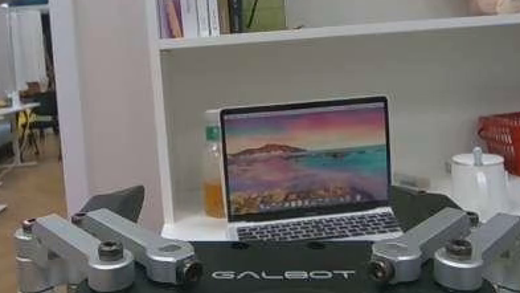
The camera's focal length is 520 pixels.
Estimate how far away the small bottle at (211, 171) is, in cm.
99.1
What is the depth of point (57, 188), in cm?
439.9
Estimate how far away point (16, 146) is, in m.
5.737
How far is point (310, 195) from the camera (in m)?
0.919
